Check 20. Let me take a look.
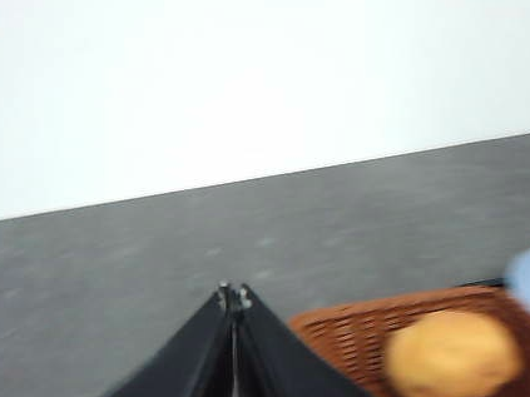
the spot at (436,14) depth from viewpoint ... 0.81 m.
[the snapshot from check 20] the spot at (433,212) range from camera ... 0.72 m.
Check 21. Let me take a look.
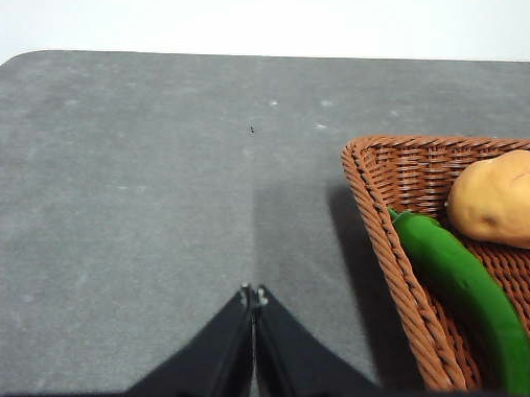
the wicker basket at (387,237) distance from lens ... 0.26 m.
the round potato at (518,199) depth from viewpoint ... 0.30 m.
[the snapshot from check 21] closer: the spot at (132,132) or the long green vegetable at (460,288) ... The long green vegetable at (460,288).
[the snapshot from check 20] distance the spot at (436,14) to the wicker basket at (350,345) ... 0.54 m.
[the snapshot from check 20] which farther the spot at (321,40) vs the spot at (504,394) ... The spot at (321,40).
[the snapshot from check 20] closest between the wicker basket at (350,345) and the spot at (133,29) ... The wicker basket at (350,345).
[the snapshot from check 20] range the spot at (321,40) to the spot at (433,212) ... 0.28 m.
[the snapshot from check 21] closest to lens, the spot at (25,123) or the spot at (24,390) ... The spot at (24,390).
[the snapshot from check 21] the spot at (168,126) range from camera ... 0.50 m.
